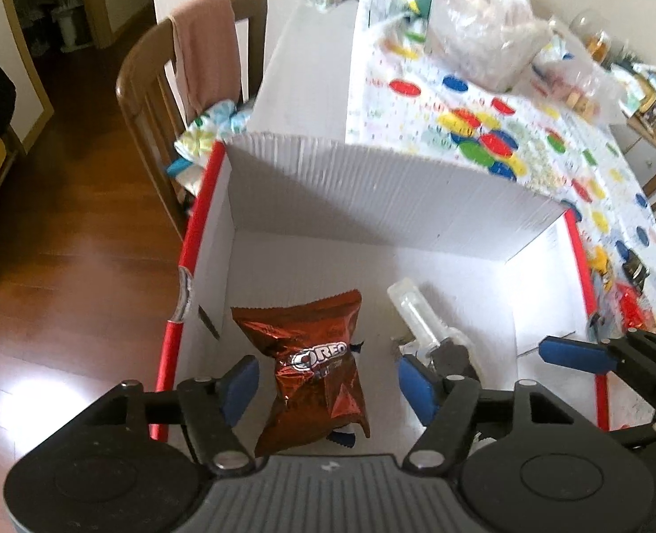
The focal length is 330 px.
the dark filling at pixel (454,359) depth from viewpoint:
230 millimeters
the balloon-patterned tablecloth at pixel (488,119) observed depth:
428 millimeters
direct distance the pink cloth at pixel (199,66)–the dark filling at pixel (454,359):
644 millimeters
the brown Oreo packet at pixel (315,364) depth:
177 millimeters
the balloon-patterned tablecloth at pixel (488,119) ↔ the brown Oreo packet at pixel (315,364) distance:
451 millimeters
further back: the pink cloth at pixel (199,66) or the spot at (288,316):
the pink cloth at pixel (199,66)
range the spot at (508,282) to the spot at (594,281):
135 millimeters
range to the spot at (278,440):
164 millimeters
